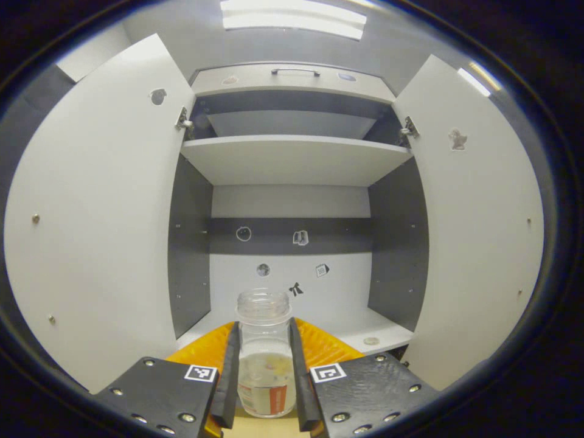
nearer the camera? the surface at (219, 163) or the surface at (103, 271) the surface at (103, 271)
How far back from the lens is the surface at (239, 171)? 18.9 inches
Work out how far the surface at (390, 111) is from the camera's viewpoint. 15.5 inches
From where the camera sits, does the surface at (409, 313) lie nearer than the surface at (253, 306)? no
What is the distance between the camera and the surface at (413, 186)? 15.1 inches
